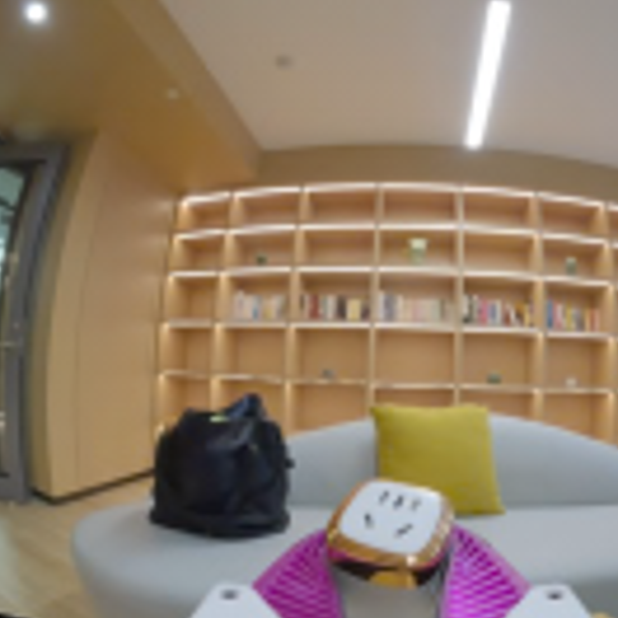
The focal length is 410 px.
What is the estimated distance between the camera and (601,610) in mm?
527

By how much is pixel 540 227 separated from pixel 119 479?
3.35 metres

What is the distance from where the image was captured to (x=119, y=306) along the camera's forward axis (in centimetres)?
250.4

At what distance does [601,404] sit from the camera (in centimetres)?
225.5

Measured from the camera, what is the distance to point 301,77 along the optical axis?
2.15 m

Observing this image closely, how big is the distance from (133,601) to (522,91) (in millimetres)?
2815

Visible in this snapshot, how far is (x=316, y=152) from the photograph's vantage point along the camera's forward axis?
2895 millimetres

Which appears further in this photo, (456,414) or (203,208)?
(203,208)

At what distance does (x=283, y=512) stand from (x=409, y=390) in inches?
71.73

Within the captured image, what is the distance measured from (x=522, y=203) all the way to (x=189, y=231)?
8.086 feet

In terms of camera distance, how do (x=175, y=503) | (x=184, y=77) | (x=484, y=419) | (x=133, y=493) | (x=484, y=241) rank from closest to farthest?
(x=175, y=503)
(x=484, y=419)
(x=184, y=77)
(x=133, y=493)
(x=484, y=241)

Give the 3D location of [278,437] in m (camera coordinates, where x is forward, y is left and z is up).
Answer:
(1.047, 0.088, -0.334)

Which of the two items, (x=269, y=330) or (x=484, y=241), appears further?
(x=269, y=330)

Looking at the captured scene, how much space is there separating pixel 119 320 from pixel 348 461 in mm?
1921

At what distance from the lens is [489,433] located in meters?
1.21

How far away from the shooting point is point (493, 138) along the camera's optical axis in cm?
249.3

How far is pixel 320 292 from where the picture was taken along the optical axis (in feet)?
9.87

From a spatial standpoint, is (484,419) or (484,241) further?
(484,241)

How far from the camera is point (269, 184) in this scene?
2.92 metres

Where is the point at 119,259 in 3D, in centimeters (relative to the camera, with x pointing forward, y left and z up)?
(248.8, 126.7, 35.8)

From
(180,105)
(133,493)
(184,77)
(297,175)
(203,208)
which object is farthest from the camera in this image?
(203,208)

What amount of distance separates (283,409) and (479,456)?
1835 millimetres

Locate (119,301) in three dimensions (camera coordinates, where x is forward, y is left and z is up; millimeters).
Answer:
(2507, 1268, 87)
